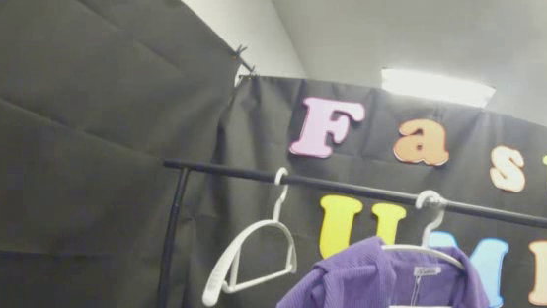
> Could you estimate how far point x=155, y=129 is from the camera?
around 121 cm
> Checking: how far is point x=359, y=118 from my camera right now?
around 144 cm
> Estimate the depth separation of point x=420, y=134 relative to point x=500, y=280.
around 48 cm
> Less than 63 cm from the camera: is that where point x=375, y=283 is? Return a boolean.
true
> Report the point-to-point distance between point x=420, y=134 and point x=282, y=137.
around 64 cm
